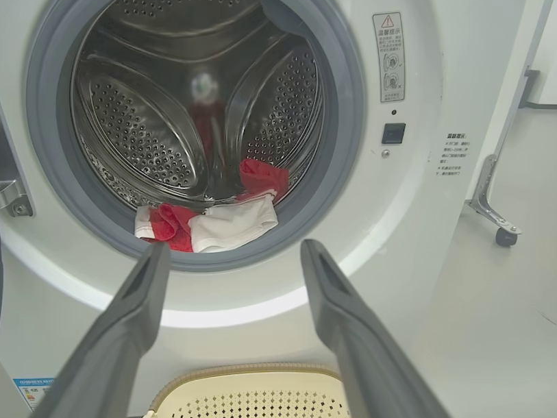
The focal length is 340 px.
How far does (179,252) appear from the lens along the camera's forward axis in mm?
405

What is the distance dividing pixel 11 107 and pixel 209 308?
1.059ft

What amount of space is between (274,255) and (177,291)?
134mm

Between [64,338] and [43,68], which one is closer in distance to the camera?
[43,68]

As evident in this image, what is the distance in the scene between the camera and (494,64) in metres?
0.341

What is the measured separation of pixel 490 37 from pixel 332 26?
145 mm

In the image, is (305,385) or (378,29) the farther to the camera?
(305,385)

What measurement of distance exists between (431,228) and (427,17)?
0.228 meters

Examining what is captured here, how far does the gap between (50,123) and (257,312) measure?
334 mm

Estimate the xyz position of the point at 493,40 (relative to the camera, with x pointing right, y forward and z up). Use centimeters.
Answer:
(19.6, 33.0, 15.5)

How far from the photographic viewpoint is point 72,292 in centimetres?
38.2

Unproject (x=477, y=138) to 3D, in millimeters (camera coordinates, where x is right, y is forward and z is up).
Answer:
(206, 378, 73)

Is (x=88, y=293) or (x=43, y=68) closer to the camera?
(x=43, y=68)

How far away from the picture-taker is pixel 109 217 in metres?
0.363

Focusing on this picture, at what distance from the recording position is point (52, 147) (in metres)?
0.313

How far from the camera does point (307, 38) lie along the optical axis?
13.60 inches

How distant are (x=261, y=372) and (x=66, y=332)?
0.904 feet

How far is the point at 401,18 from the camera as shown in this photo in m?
0.319

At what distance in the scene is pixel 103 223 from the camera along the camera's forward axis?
0.364 m

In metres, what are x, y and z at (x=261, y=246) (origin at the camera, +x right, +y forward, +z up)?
(-0.021, 0.419, -0.047)

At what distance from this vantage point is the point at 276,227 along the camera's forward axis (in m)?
0.413
